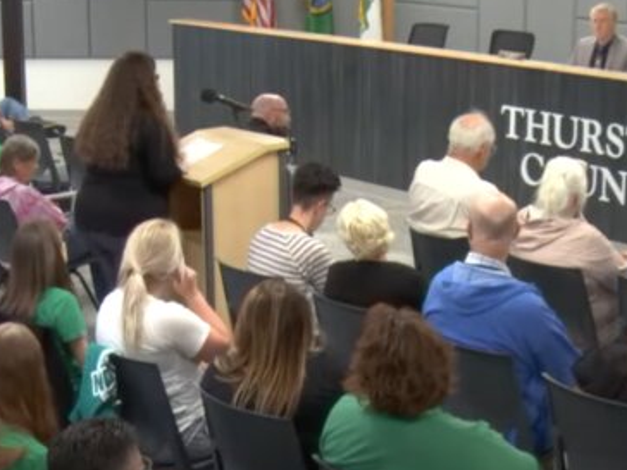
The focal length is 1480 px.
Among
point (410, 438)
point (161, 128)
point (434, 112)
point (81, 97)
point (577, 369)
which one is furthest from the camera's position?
point (81, 97)

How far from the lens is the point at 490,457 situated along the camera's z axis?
12.8 feet

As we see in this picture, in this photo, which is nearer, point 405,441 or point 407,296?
point 405,441

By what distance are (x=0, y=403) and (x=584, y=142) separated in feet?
20.1

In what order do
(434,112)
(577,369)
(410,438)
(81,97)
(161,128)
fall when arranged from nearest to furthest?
(410,438)
(577,369)
(161,128)
(434,112)
(81,97)

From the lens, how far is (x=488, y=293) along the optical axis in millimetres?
5168

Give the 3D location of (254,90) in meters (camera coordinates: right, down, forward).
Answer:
(-0.49, -1.19, 12.20)

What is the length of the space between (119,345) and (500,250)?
55.4 inches

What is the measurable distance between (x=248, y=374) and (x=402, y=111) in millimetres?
6617

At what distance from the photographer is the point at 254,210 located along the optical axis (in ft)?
23.9

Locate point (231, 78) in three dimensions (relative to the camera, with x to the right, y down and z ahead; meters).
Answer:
(-0.68, -1.30, 12.38)

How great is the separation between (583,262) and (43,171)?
5016 mm

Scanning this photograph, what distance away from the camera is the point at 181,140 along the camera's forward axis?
7.51m

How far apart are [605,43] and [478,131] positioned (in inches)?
156

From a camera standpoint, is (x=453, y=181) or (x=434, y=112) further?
(x=434, y=112)

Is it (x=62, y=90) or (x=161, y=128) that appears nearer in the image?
(x=161, y=128)

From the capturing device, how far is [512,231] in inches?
209

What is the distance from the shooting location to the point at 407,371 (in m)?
3.89

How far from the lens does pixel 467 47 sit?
14.2 m

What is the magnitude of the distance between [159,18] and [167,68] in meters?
0.54

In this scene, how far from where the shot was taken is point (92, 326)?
8092 millimetres

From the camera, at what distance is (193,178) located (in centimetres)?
688

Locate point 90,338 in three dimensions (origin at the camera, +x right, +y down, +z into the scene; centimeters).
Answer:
(-118, 55, 789)
